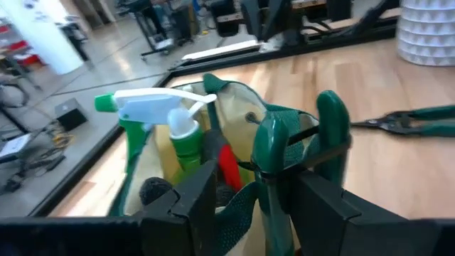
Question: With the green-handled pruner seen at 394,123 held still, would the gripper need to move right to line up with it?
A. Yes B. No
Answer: A.

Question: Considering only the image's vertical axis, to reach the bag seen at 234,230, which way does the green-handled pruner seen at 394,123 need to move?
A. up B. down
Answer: B.

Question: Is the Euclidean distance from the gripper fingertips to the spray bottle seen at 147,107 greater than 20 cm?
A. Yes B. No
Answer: B.

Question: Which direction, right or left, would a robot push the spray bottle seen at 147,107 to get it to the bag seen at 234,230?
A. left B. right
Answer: B.

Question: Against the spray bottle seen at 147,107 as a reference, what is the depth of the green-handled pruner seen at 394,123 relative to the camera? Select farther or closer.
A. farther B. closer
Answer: A.

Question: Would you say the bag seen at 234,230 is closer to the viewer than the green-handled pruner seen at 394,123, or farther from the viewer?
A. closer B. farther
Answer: A.

